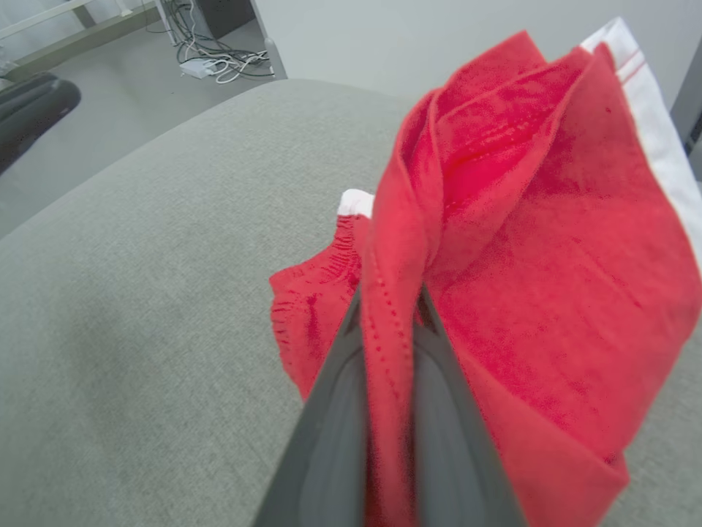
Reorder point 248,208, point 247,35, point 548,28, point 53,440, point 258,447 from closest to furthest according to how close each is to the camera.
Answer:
1. point 258,447
2. point 53,440
3. point 248,208
4. point 548,28
5. point 247,35

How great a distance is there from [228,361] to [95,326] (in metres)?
0.12

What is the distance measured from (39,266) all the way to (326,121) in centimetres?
29.0

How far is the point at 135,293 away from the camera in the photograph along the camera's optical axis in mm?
271

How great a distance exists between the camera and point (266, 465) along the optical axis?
0.17 metres

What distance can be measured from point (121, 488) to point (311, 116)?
0.36m

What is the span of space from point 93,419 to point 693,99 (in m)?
0.68

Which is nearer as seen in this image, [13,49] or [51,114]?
[51,114]

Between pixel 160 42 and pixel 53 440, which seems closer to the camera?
pixel 53 440

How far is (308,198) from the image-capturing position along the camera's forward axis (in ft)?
0.96

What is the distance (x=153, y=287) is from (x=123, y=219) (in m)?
0.11

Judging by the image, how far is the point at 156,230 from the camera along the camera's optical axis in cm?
31.6

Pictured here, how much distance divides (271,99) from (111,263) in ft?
0.92

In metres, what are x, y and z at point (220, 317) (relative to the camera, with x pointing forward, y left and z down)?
(0.234, 0.080, 0.033)

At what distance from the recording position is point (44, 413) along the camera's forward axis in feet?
0.76

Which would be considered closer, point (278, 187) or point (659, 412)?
point (659, 412)

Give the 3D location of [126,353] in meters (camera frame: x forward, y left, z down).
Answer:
(0.240, 0.140, 0.056)

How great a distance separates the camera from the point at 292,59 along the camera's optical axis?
1.01 metres

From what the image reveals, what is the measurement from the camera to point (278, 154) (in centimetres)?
35.3

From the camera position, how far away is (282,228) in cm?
27.4

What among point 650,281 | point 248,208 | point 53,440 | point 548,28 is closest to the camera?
point 650,281

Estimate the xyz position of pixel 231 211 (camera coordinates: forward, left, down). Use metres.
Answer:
(0.306, 0.096, -0.043)

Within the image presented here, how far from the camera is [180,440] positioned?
0.630ft
